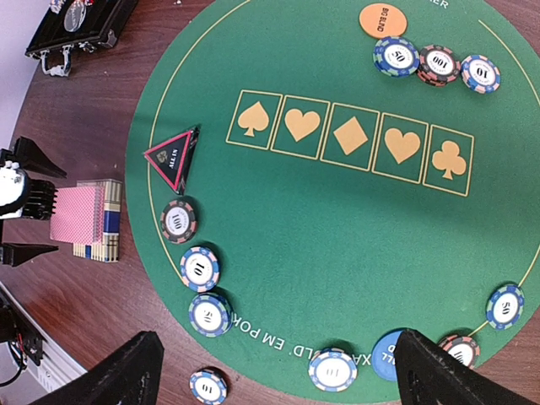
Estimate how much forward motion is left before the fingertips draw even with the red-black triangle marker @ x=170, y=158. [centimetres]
I'd say 19.8 centimetres.
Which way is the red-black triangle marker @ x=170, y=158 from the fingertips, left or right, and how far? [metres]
About 0.104 metres left.
